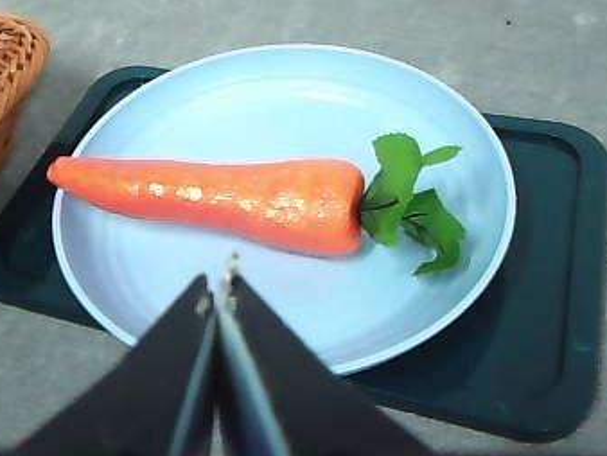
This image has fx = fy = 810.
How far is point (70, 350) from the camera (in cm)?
34.8
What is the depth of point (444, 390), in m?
0.305
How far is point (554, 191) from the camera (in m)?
0.370
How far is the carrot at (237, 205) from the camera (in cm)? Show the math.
Real size ≈ 11.7 cm
Edges: (94, 204), (358, 206)
Size in pixels = sqrt((358 - 94)^2 + (206 - 204)^2) = 264 px
Depth = focal length * real size / size in pixels = 810 * 11.7 / 264 = 35.9 cm
